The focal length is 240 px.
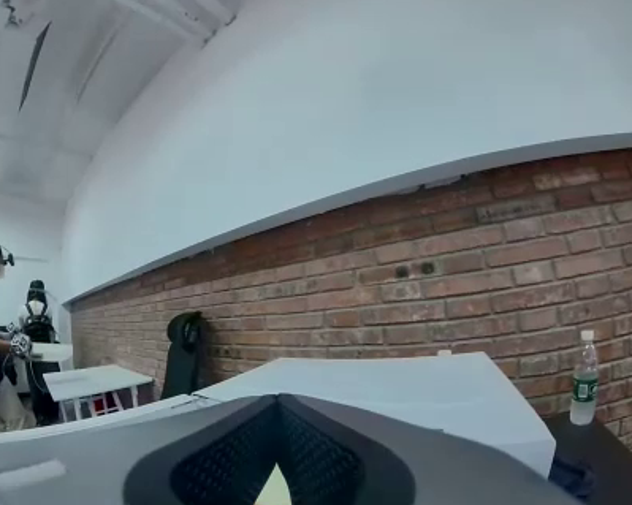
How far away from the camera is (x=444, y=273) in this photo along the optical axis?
0.629 m

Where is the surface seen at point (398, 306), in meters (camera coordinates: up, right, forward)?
(-0.152, 0.240, 0.669)

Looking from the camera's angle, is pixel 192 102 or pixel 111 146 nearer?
pixel 192 102

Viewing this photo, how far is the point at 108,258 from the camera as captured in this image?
138.8cm

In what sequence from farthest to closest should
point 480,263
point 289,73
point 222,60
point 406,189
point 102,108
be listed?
point 102,108, point 222,60, point 289,73, point 406,189, point 480,263

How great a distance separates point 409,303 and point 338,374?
35.0cm

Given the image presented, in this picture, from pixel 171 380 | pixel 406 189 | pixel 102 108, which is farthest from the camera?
pixel 102 108

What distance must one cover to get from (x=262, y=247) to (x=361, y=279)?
0.410m

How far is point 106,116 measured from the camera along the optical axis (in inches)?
66.92

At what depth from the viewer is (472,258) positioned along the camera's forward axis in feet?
1.973

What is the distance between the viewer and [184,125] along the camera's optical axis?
108.2 cm

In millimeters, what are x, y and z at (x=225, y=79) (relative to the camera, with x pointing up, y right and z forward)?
(851, -406, 981)

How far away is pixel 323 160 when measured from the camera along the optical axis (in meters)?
0.684

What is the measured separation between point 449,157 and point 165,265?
1406 mm

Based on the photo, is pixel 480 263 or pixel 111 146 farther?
pixel 111 146

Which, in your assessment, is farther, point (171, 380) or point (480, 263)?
point (171, 380)

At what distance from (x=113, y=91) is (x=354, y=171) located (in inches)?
95.68

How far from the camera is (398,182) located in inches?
24.52

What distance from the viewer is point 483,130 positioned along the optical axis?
1.650 ft

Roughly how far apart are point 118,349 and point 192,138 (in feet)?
5.790

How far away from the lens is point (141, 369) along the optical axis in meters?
1.243

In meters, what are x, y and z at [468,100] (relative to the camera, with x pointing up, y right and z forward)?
(0.392, 0.397, 0.525)

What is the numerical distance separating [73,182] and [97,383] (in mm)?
3233
